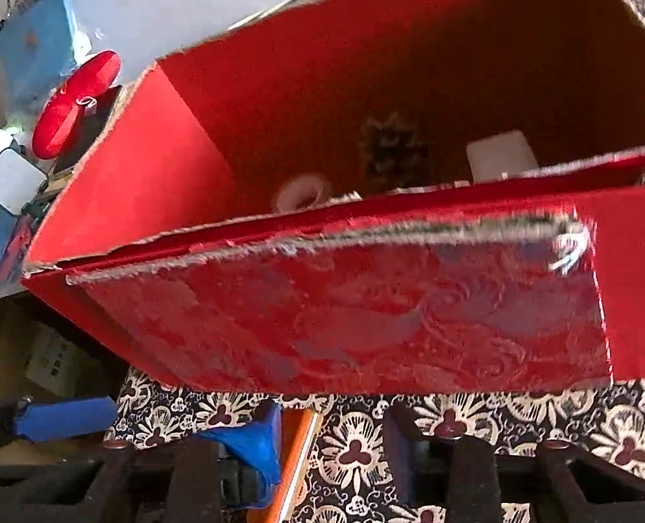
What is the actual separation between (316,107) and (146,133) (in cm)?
11.9

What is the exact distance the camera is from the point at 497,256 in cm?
13.2

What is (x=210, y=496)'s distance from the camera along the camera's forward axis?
6.8cm

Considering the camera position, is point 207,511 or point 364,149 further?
point 364,149

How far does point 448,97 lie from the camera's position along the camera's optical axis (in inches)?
11.97

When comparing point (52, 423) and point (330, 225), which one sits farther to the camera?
point (52, 423)

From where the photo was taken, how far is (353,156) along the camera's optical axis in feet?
1.162

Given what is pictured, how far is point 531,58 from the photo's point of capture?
10.38 inches

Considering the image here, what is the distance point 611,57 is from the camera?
0.197m

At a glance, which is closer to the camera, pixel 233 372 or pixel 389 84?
pixel 233 372

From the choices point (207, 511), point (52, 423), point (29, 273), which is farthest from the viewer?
point (29, 273)

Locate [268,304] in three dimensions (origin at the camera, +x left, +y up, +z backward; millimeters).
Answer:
(20, -15, -176)

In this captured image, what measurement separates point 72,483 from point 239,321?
0.403ft

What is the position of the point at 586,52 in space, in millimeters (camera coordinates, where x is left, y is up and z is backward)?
(-159, 131, -245)

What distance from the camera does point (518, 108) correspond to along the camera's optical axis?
0.971 ft

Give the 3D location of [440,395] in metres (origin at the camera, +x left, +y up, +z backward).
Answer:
(-0.058, -0.065, -0.228)

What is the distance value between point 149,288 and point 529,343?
14.7cm

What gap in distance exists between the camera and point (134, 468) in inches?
3.14

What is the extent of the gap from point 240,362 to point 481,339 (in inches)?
4.58

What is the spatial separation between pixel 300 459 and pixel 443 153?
21.5 centimetres

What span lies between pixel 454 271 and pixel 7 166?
0.575m

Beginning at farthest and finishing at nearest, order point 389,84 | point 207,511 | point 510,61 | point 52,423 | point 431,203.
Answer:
point 389,84 > point 510,61 > point 52,423 > point 431,203 > point 207,511

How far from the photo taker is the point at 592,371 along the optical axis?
0.180m
